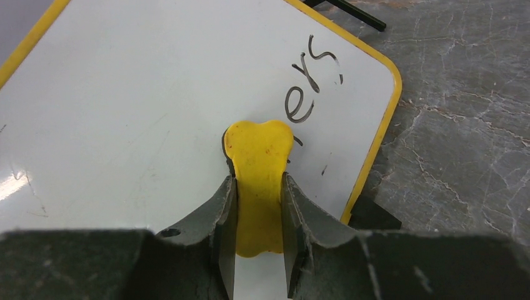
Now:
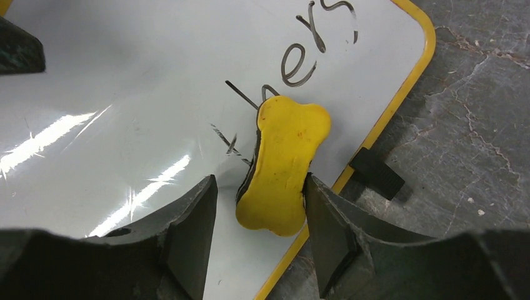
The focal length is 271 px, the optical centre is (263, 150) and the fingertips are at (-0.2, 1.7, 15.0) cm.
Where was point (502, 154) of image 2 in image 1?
[450, 187]
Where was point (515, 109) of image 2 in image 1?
[451, 150]
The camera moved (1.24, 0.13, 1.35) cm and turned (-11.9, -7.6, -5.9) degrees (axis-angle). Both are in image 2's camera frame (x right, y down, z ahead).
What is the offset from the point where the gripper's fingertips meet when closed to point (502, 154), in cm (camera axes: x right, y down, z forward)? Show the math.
In image 1: (450, 187)
Lens distortion: small
Without the rotation = (450, 187) rotated by (11.9, 7.6, 5.9) degrees = (503, 154)
Shift in x = 503 - 502 = 1 px, too small to triangulate
Estimated depth ≈ 14.1 cm
Right of the camera ≈ 12.6 cm
Down from the camera ≈ 0.2 cm
Offset = (right, down, depth) - fingertips = (12.6, 0.2, 14.1) - (-0.2, 1.7, 15.0) = (12.8, -1.5, -0.9) cm
Between the fingers? no
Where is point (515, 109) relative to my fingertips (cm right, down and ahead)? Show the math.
In image 1: (451, 150)
Lens distortion: small
Without the rotation = (451, 150) rotated by (11.9, 7.6, 5.9) degrees = (515, 114)
Shift in y = 114 - 109 = 5 px, too small to triangulate
Estimated depth ≈ 14.4 cm
Right of the camera ≈ 13.6 cm
Down from the camera ≈ -2.3 cm
Offset = (right, down, depth) - fingertips = (13.6, -2.3, 14.4) - (-0.2, 1.7, 15.0) = (13.8, -4.0, -0.6) cm
Between the fingers? no
